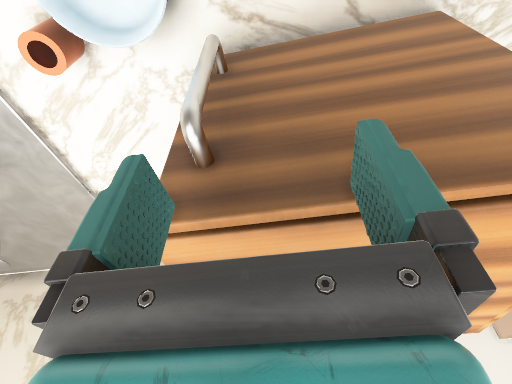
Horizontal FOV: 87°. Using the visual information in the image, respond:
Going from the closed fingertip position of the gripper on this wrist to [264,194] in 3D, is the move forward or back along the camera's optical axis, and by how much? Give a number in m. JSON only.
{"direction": "forward", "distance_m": 0.036}

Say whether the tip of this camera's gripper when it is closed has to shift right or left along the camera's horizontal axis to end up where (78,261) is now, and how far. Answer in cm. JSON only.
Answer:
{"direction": "left", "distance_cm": 5.4}

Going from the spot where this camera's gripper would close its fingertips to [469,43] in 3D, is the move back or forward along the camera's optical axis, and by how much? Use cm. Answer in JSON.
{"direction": "forward", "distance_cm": 11.7}

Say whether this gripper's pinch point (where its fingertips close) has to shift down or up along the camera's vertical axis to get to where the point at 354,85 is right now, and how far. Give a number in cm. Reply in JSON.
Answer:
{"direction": "up", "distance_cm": 8.2}

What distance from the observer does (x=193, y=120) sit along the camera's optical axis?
174 millimetres

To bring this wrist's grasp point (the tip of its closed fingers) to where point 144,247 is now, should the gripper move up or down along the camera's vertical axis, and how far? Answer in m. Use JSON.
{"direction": "down", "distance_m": 0.035}

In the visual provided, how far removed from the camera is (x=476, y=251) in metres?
0.18

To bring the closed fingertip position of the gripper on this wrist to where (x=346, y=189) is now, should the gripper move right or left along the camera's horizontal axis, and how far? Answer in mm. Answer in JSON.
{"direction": "right", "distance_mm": 55}

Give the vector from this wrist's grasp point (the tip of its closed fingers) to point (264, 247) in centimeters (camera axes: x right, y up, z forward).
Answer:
(0.7, -4.8, 4.5)

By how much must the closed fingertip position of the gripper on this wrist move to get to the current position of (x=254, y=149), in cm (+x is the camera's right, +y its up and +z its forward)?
(0.0, 2.0, 6.9)

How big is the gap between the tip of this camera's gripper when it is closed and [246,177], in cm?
5.0

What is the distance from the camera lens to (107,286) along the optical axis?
0.230 ft

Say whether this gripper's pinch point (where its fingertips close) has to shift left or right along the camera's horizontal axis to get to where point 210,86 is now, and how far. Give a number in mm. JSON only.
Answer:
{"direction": "left", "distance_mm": 47}

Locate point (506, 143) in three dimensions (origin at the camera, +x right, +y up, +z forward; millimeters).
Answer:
(148, 29, 159)

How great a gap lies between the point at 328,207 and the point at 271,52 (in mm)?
242

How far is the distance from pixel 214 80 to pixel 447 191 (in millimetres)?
245

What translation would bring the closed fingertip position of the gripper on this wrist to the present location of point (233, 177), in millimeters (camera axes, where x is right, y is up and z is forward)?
(-14, -1, 52)

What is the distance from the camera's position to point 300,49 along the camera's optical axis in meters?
0.31

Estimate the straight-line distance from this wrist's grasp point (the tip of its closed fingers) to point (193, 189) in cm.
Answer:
6.7

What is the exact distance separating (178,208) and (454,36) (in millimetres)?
306
